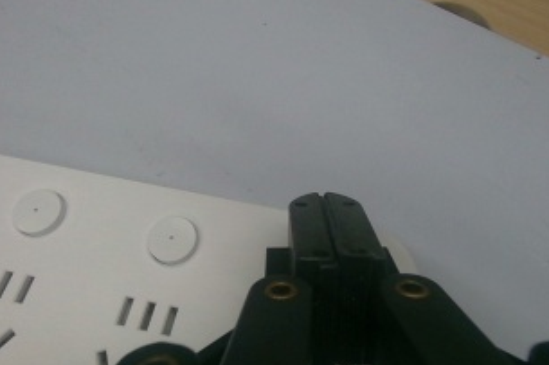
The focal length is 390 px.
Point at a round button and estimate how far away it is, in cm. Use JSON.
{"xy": [171, 241], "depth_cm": 11.2}
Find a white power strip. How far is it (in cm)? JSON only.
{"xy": [67, 267], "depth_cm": 10.9}
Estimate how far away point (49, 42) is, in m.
0.185
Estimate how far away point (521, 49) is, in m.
0.194
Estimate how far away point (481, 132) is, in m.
0.172
